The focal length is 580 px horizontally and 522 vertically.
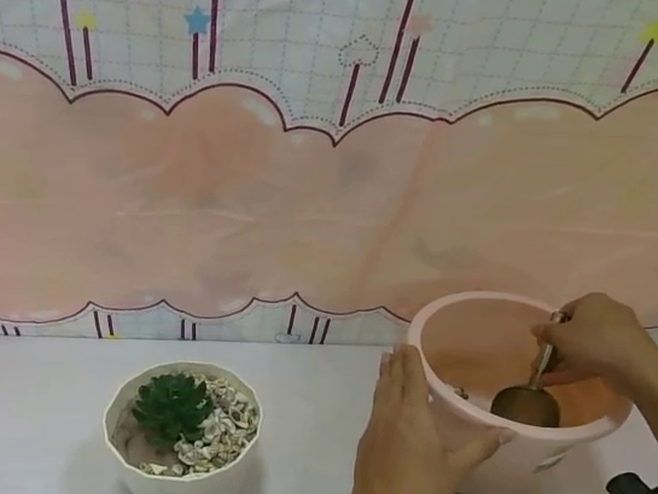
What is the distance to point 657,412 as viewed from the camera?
17.33 inches

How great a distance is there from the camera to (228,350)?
773mm

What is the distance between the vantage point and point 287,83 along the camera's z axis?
0.503m

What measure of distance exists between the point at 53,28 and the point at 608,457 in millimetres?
706

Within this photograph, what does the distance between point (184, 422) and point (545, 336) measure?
0.340 m

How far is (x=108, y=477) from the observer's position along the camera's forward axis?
1.771ft

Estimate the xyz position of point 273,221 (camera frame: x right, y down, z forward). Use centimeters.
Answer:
(-5.8, -2.9, 59.9)

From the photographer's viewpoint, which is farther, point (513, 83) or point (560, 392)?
point (560, 392)

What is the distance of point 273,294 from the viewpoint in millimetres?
673

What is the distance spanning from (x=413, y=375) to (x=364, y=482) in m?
0.109

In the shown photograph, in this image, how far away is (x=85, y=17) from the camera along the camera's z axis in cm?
44.7

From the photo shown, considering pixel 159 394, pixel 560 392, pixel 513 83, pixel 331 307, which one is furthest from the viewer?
pixel 331 307

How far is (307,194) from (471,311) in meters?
0.223

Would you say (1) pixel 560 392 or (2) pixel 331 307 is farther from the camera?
(2) pixel 331 307

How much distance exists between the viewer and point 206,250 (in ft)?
2.024

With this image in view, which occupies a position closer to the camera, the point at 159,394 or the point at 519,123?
the point at 159,394

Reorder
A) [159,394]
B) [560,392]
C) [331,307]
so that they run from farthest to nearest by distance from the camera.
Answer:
[331,307] > [560,392] > [159,394]

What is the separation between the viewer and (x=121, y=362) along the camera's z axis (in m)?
0.677

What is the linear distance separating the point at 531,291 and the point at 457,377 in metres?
0.139

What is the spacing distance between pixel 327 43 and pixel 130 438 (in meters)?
0.398

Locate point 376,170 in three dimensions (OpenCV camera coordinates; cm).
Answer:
(4.3, -7.9, 57.2)

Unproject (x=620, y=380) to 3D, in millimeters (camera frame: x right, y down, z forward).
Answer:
(220, 114, 464)

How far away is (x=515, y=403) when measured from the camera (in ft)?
1.897
